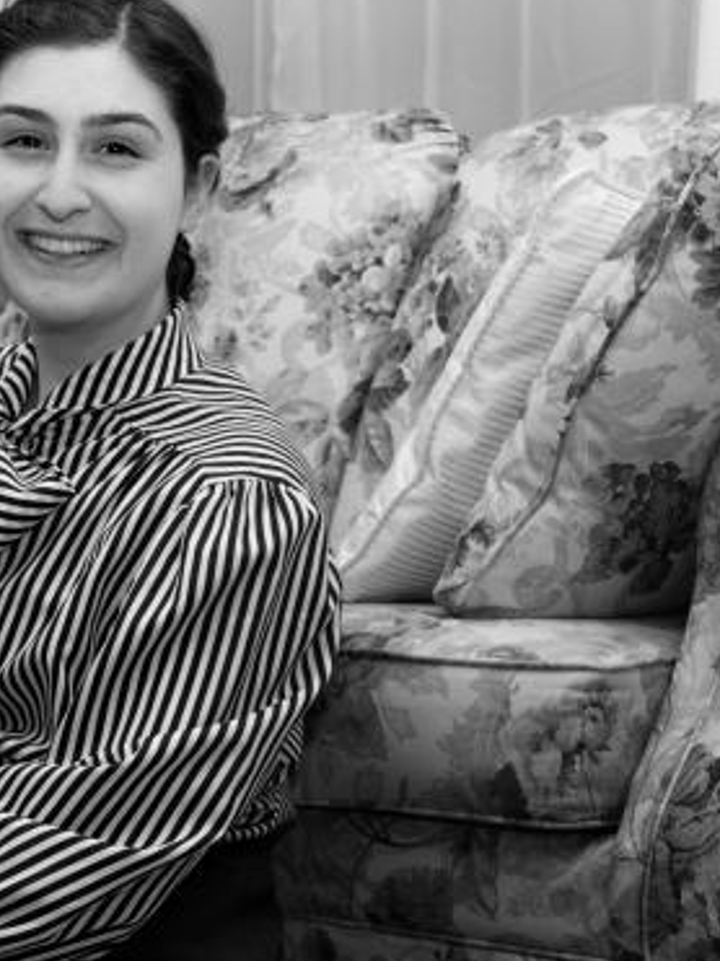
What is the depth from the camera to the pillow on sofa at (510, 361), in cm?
202.7
